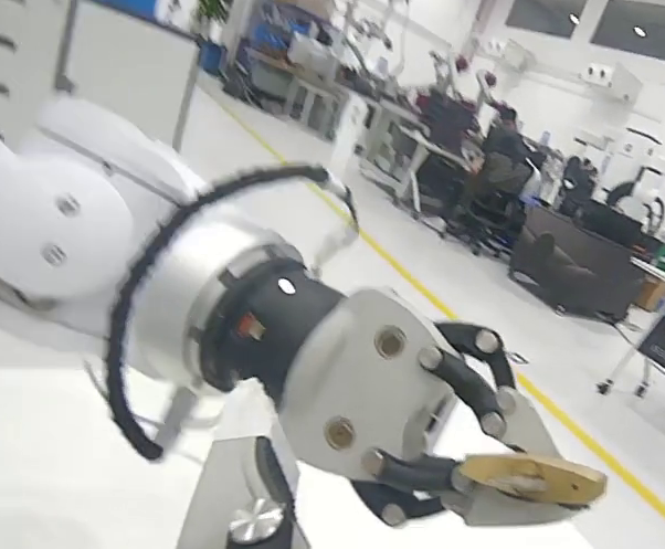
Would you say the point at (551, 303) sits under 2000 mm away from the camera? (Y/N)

N

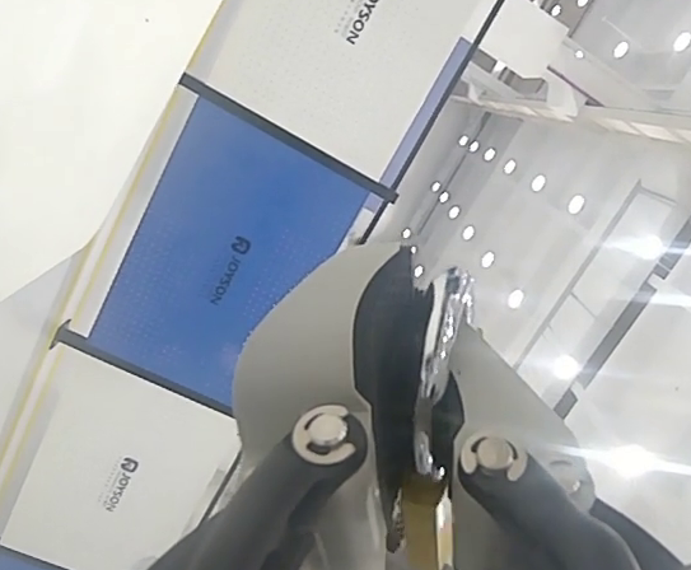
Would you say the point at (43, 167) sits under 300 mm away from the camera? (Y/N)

N

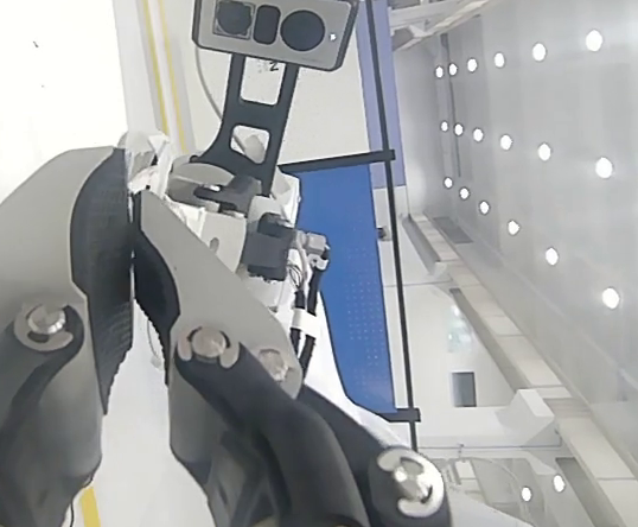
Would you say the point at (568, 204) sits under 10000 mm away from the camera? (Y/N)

Y

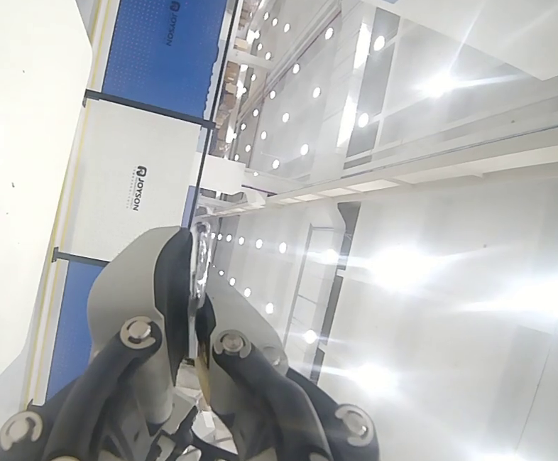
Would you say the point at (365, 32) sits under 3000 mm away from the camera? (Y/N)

N

